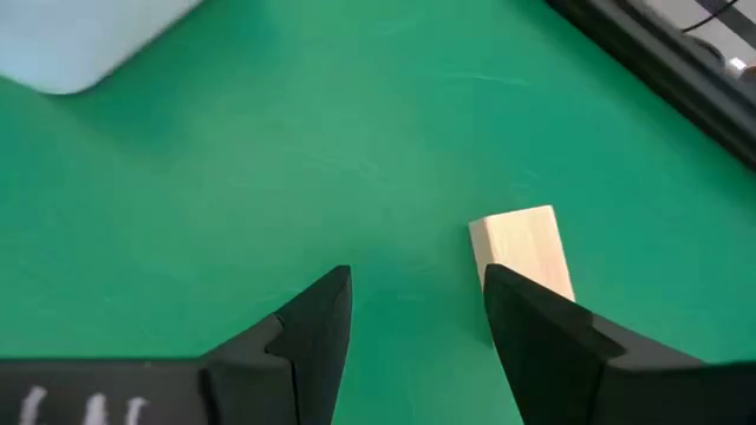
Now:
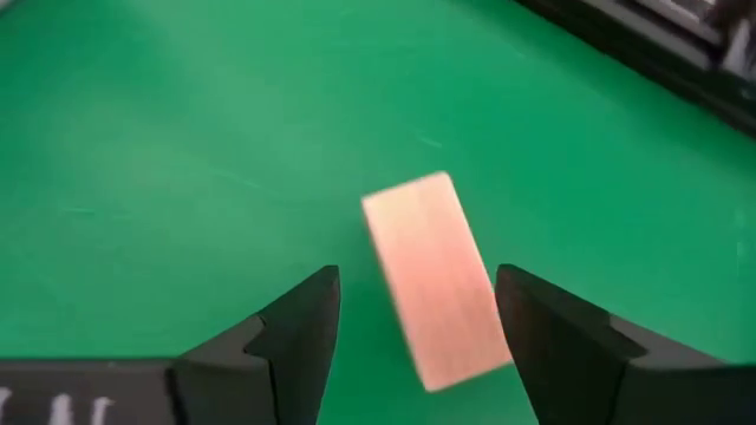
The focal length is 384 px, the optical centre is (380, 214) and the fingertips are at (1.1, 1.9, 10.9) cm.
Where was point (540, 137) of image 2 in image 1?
[624, 182]
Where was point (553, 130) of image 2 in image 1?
[635, 177]
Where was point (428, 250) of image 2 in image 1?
[529, 262]
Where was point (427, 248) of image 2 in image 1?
[528, 260]
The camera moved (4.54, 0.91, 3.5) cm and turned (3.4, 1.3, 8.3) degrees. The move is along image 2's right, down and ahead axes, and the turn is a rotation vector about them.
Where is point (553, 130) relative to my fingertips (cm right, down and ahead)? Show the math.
Match in image 1: (635, 177)
Lens distortion: small
With the camera's turn undone = (635, 177) rotated by (-3.4, -1.3, -8.3) degrees = (615, 165)
Parallax in x = 615 - 553 = 62 px
Pixels from centre = 615 - 380 = 235 px
Depth = (focal length × move right - pixels from centre × move ahead) / parallax = (384 × 4.54 - 235 × 3.5) / 62 = (1743.36 - 822.5) / 62 = 920.86 / 62 = 14.9 cm
Right of the camera = (x - centre x) × depth / focal length = (553 - 380) × 14.9 / 384 = 6.7 cm
Down from the camera = (y - centre y) × depth / focal length = (130 - 214) × 14.9 / 384 = -3.3 cm
Offset = (right, down, depth) - fingertips = (6.7, -3.3, 14.9) - (1.1, 1.9, 10.9) = (5.6, -5.2, 4.0) cm
Between the fingers? no
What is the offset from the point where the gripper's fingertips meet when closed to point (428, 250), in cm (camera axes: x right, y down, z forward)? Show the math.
Match in image 1: (529, 262)
Lens distortion: small
With the camera's turn undone = (529, 262) rotated by (-3.4, -1.3, -8.3) degrees = (527, 263)
Parallax in x = 527 - 428 = 99 px
Pixels from centre = 527 - 380 = 147 px
Depth = (focal length × move right - pixels from centre × move ahead) / parallax = (384 × 4.54 - 147 × 3.5) / 99 = (1743.36 - 514.5) / 99 = 1228.86 / 99 = 12.4 cm
Right of the camera = (x - centre x) × depth / focal length = (428 - 380) × 12.4 / 384 = 1.6 cm
Down from the camera = (y - centre y) × depth / focal length = (250 - 214) × 12.4 / 384 = 1.2 cm
Offset = (right, down, depth) - fingertips = (1.6, 1.2, 12.4) - (1.1, 1.9, 10.9) = (0.5, -0.7, 1.5) cm
Between the fingers? no
